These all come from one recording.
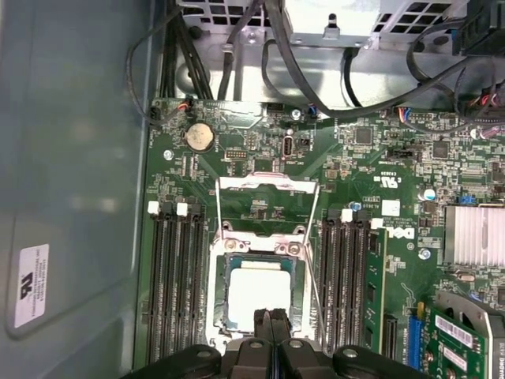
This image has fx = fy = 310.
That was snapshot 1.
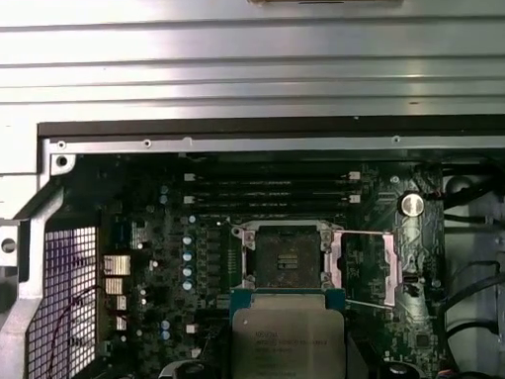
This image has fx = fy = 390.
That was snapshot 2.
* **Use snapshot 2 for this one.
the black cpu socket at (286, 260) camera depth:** 14 inches
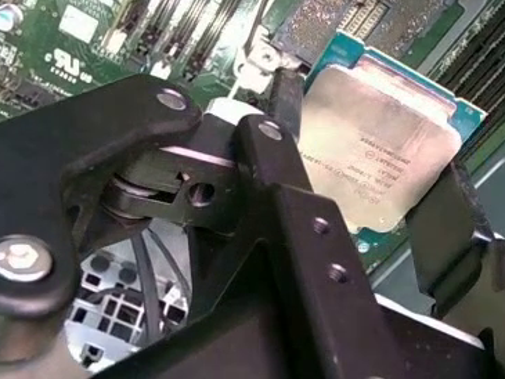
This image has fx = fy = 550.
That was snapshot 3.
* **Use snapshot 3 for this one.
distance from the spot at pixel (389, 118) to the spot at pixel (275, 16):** 4 inches
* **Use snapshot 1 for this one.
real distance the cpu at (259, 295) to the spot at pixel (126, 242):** 4 inches
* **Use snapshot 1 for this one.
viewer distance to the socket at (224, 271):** 9 inches
